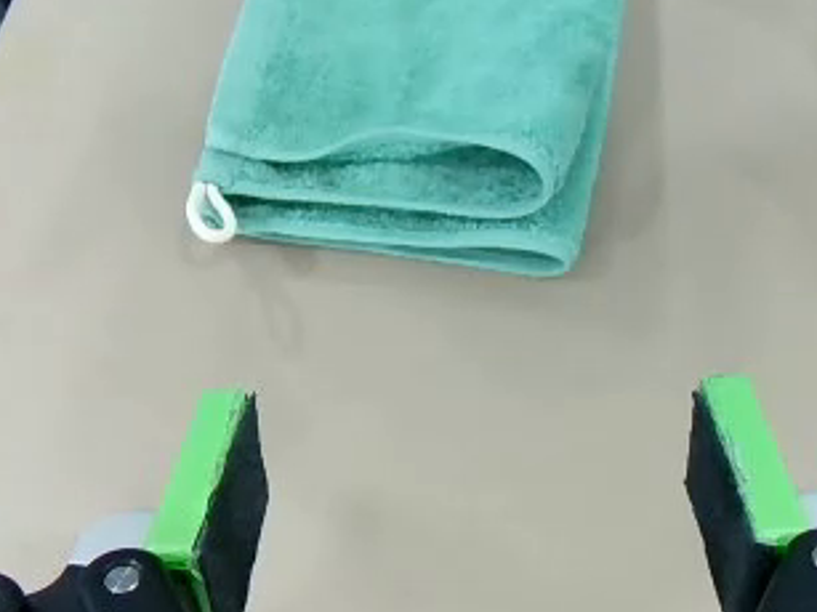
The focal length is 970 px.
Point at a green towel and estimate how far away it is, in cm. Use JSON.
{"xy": [411, 102], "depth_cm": 42.9}
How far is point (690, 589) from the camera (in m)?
0.328
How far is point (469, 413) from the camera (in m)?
0.370
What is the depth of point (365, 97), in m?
0.434
